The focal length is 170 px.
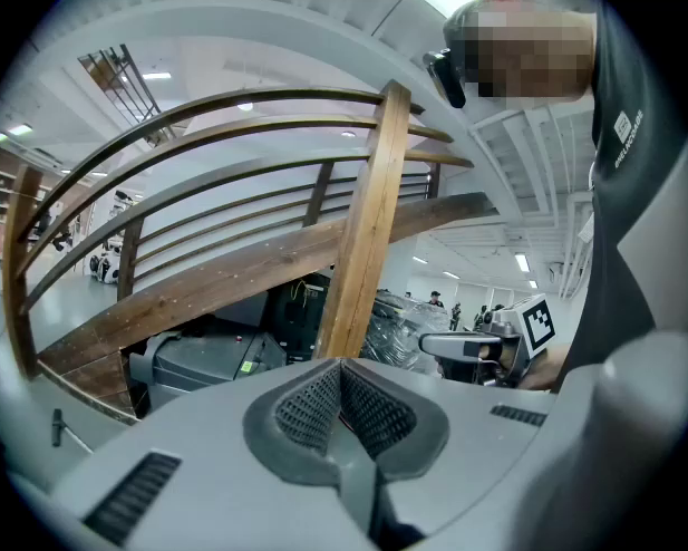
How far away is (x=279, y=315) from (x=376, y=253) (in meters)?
0.857

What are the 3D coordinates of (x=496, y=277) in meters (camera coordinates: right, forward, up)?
(4.153, 3.673, -0.033)

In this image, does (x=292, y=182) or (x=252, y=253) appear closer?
(x=252, y=253)

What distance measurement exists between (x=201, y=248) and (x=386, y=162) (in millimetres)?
2054

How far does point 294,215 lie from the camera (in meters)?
1.995

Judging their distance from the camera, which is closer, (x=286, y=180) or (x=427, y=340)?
(x=427, y=340)

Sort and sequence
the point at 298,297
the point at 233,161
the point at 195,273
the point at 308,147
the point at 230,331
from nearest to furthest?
1. the point at 195,273
2. the point at 230,331
3. the point at 298,297
4. the point at 233,161
5. the point at 308,147

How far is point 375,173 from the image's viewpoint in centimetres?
66.1

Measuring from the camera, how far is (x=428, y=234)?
3.603 metres

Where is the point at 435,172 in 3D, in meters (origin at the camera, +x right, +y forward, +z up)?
(1.763, 2.723, 1.987)

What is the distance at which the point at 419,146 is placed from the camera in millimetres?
2604

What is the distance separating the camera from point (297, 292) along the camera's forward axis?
116.8 cm

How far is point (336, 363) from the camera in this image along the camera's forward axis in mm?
104

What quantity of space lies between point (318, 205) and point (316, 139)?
3.699ft

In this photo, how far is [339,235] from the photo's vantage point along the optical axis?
2.580 ft

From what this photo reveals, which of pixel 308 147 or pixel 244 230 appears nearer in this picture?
pixel 244 230

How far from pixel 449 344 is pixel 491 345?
0.201ft

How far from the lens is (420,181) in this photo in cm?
271.4

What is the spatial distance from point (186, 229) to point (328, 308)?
2.030 meters

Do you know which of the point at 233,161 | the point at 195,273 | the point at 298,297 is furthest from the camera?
the point at 233,161

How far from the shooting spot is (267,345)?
31.09 inches

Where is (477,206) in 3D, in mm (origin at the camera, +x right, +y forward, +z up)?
(1358, 1383, 698)

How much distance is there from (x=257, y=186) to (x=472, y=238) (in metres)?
3.648
